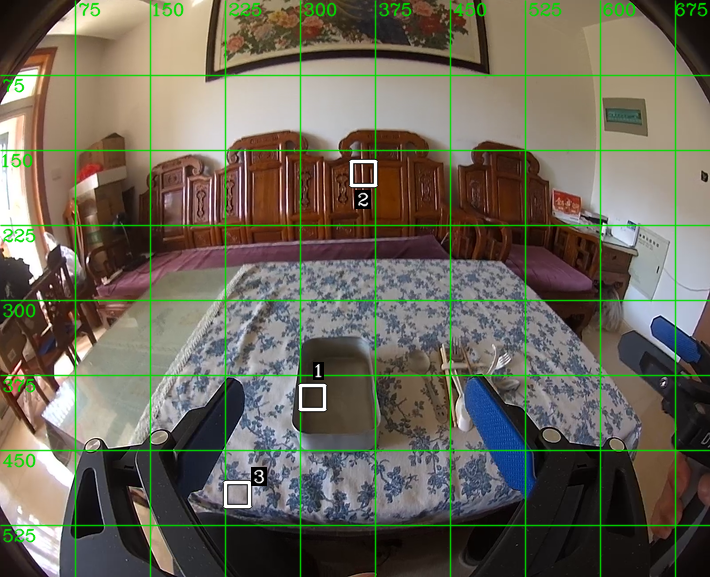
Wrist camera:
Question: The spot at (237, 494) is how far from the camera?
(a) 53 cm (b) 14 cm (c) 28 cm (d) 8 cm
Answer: c

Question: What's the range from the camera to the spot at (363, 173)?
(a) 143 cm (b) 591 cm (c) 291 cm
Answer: a

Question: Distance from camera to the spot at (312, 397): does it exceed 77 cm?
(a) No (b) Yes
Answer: a

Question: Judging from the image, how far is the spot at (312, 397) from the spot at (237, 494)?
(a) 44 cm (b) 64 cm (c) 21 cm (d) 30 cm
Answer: c

